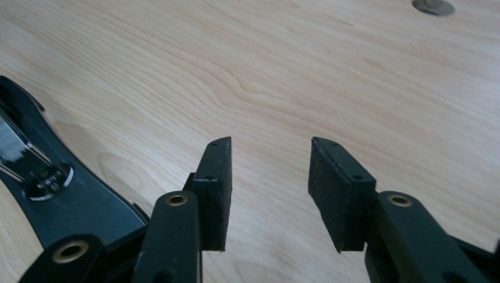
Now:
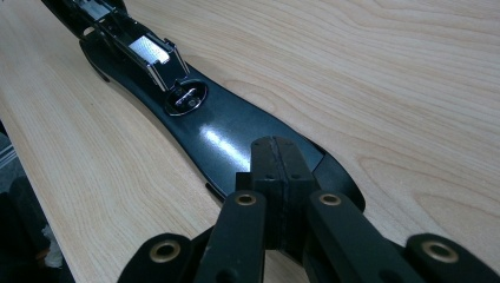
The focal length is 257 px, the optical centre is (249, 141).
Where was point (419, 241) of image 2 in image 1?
on the gripper
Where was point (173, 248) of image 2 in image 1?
on the gripper
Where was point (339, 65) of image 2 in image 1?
[200, 143]
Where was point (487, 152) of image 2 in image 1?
[289, 224]
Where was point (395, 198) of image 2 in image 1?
[220, 267]
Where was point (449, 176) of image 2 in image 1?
[261, 245]
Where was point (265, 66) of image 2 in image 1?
[139, 141]
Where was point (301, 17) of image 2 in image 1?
[179, 92]
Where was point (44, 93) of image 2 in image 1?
out of view
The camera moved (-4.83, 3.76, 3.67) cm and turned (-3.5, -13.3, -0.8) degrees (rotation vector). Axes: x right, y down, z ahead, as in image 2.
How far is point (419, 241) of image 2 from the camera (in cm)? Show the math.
Same point in image 1: it moves with the camera, so can't triangulate
Depth by eye ≈ 5.5 cm
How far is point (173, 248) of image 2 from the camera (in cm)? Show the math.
Same point in image 1: it moves with the camera, so can't triangulate
Depth by eye ≈ 5.8 cm
